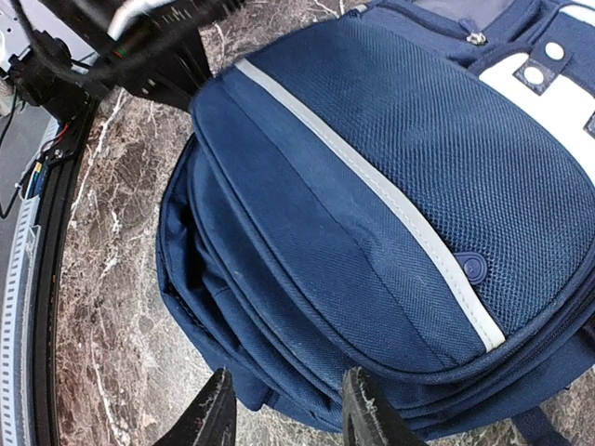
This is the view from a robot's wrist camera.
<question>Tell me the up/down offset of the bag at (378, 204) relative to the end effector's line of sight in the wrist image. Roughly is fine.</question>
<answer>Up by 38 mm</answer>
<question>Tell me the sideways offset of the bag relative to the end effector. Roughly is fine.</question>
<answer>Right by 37 mm</answer>
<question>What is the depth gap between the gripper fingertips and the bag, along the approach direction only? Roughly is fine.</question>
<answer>59 mm</answer>
